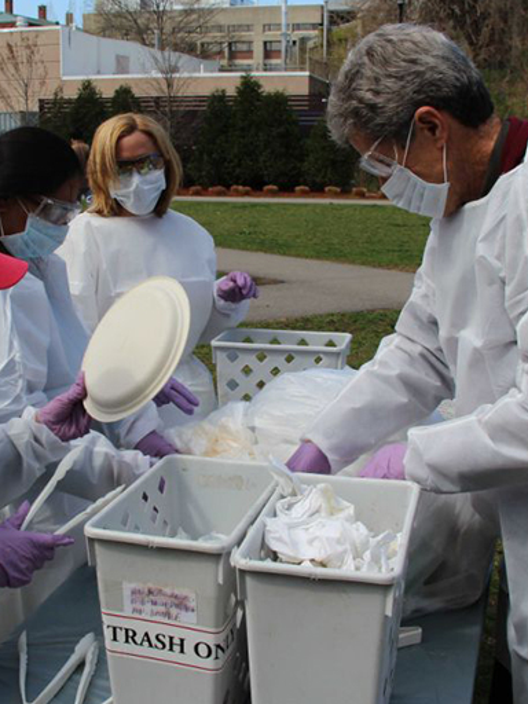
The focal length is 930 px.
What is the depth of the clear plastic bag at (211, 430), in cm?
286.7
